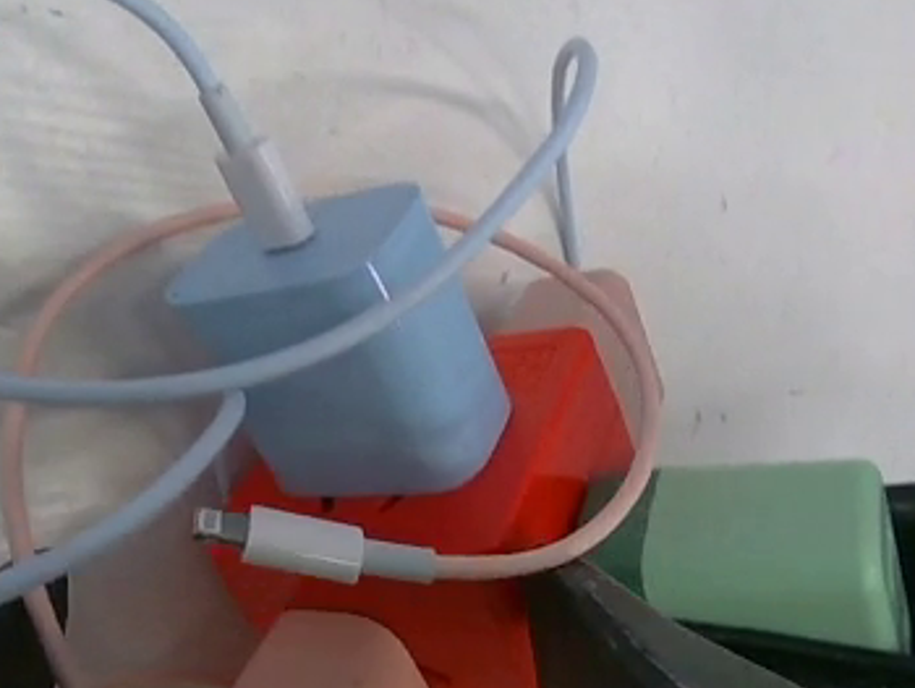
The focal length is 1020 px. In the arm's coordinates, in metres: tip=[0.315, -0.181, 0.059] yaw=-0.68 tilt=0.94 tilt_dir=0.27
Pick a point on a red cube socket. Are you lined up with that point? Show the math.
Red cube socket: at (461, 634)
Going straight down, the gripper lands at: (297, 563)
Error right in the image ≈ 0.023 m
Error up in the image ≈ -0.012 m
Image right, in the arm's axes = (cos(yaw), sin(yaw)) = (cos(-0.68), sin(-0.68)) = (0.778, -0.629)
Image up, in the arm's axes = (-sin(yaw), cos(yaw)) = (0.629, 0.778)
Move = error right × image right + error up × image up = 0.023 × (0.778, -0.629) + (-0.012) × (0.629, 0.778) = (0.010, -0.024) m
New position = tip + move = (0.315, -0.181) + (0.010, -0.024) = (0.325, -0.205) m
Length of the move = √(0.010² + (-0.024)²) = 0.026 m
Lined up (within 0.02 m)? 0.026 ≥ 0.02, so no
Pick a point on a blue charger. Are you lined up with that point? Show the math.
Blue charger: at (403, 414)
Going straight down, the gripper lands at: (297, 563)
Error right in the image ≈ 0.016 m
Error up in the image ≈ 0.022 m
Image right, in the arm's axes = (cos(yaw), sin(yaw)) = (cos(-0.68), sin(-0.68)) = (0.778, -0.629)
Image up, in the arm's axes = (-sin(yaw), cos(yaw)) = (0.629, 0.778)
Move = error right × image right + error up × image up = 0.016 × (0.778, -0.629) + 0.022 × (0.629, 0.778) = (0.026, 0.007) m
New position = tip + move = (0.315, -0.181) + (0.026, 0.007) = (0.341, -0.174) m
Length of the move = √(0.026² + 0.007²) = 0.027 m
Lined up (within 0.02 m)? 0.027 ≥ 0.02, so no
